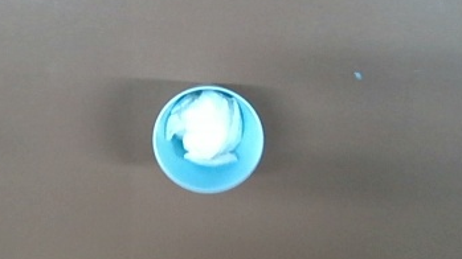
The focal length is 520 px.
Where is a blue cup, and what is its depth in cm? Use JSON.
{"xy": [200, 179], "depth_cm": 38.5}
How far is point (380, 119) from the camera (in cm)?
43.6
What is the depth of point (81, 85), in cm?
44.0
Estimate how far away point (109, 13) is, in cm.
42.6
